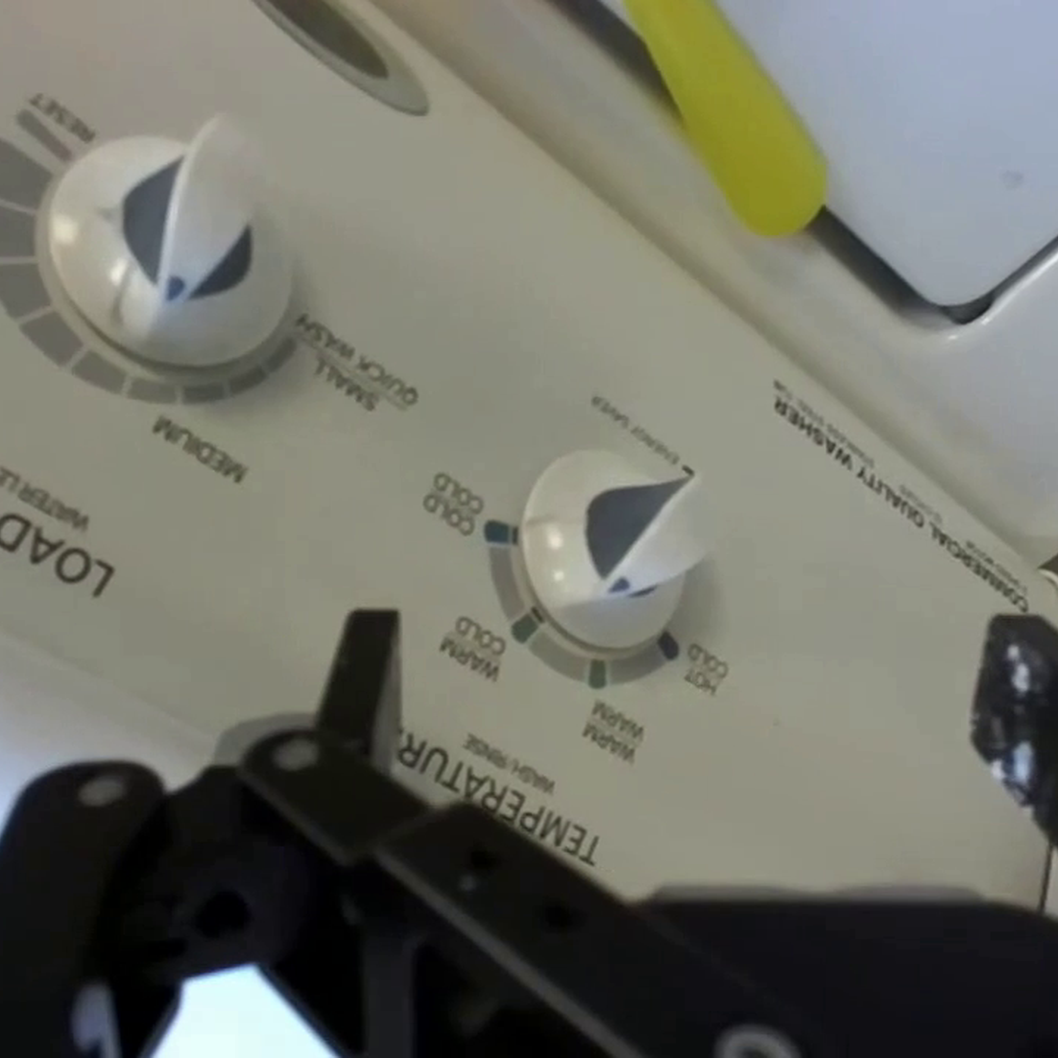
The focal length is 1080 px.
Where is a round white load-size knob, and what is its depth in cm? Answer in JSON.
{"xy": [169, 254], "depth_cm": 15.5}
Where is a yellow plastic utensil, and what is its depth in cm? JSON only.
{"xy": [757, 149], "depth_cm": 25.7}
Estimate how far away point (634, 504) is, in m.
0.202
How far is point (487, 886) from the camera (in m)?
0.088
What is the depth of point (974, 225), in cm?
27.2
